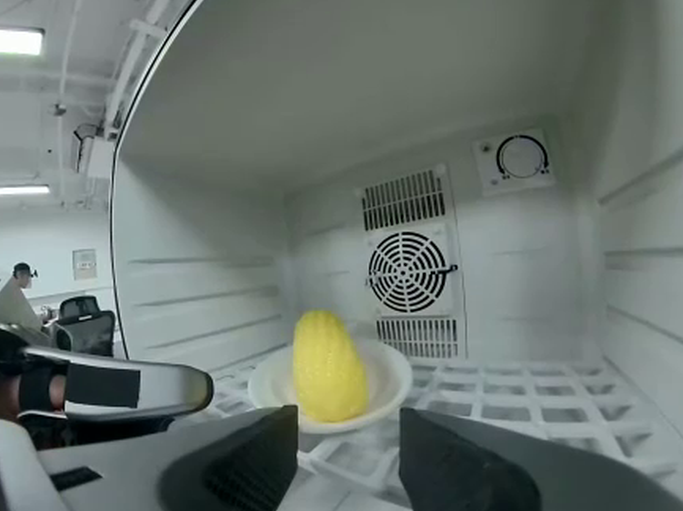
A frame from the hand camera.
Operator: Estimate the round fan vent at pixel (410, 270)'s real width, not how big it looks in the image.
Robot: 8.3 cm
